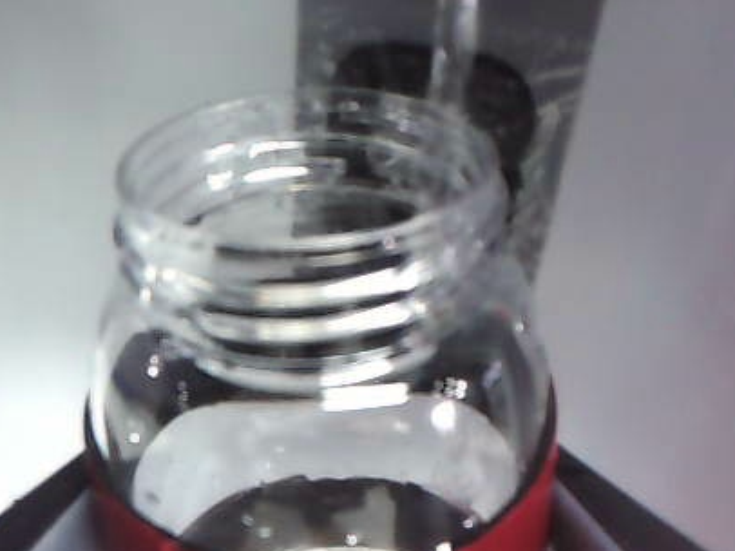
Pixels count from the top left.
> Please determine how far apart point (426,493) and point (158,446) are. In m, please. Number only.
0.031
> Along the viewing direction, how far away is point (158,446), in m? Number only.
0.096
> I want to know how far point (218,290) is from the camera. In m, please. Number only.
0.094
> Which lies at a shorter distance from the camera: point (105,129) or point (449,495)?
point (449,495)
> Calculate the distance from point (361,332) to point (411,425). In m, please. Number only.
0.012
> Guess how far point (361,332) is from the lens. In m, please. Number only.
0.095
